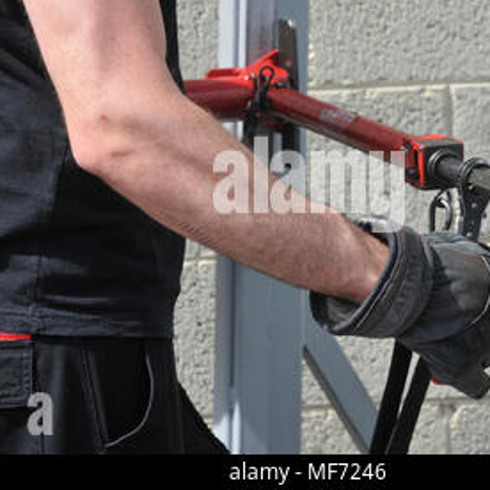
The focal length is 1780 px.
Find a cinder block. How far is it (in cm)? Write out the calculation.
Pixel: (196, 332)
Opposite edges: (196, 261), (203, 414)
Span in pixels = √((203 - 196)² + (414 - 261)²) = 153 px
Actual span ≈ 20.9 cm
Depth = focal length · actual span / span in pixels = 1780 · 20.9 / 153 = 243.2 cm
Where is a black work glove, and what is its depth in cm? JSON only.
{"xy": [430, 304], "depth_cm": 134.3}
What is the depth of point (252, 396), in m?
1.873
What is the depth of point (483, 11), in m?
2.447
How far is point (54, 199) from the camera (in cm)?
139.3
